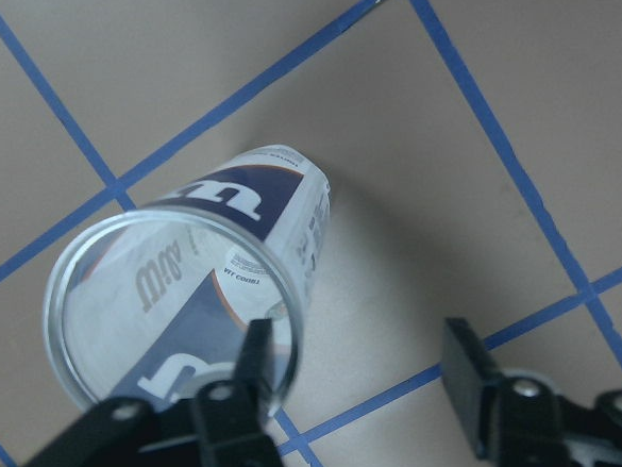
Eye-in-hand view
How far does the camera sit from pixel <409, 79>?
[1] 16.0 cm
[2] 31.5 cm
2

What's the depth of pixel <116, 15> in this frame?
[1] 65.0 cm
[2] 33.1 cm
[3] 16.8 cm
2

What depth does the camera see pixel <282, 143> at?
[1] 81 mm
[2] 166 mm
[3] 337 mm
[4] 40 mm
3

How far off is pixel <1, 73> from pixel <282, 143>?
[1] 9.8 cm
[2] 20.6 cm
2

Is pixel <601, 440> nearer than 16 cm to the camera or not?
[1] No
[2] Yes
2

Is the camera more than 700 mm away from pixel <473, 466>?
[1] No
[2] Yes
1

